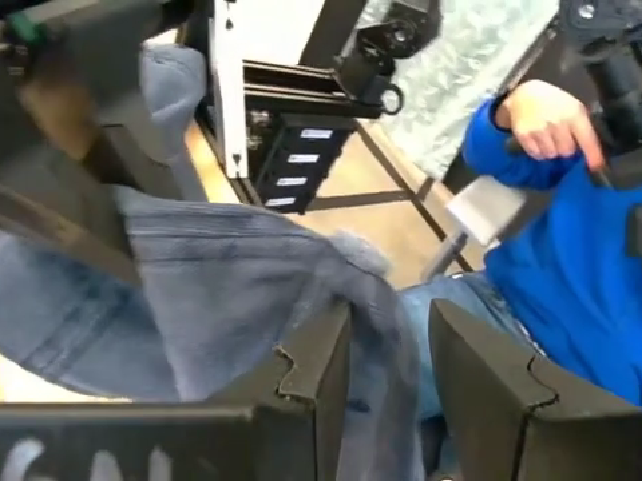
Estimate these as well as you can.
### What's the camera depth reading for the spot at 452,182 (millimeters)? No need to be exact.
2418

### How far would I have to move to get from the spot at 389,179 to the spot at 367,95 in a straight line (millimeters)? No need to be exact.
1826

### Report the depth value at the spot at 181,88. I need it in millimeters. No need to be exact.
353

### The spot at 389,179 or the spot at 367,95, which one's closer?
spot at 367,95

